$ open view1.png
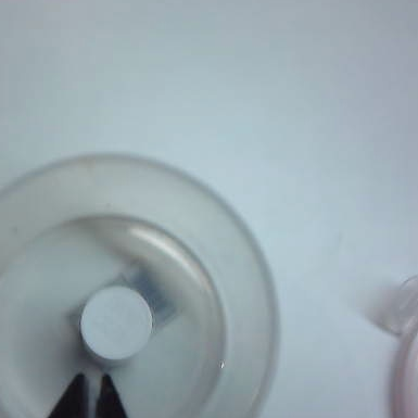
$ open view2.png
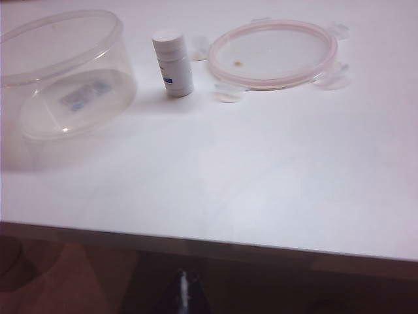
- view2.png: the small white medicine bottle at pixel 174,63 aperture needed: 3 centimetres
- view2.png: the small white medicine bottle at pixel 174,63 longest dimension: 7 centimetres
